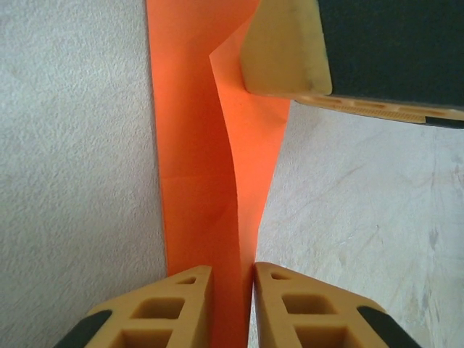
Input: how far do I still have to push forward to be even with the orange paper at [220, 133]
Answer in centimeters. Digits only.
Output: 3.3
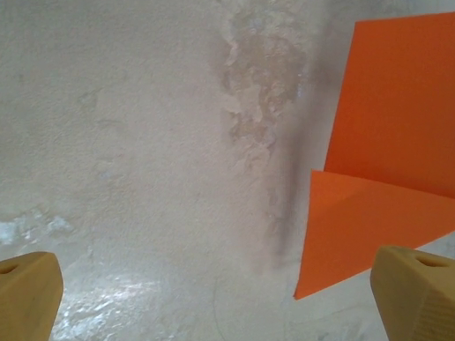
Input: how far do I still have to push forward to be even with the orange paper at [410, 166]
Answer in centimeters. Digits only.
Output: 11.5
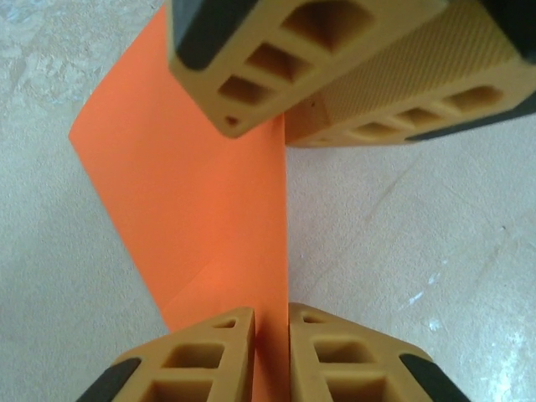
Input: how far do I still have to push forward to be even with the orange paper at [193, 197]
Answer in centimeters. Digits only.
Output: 5.3
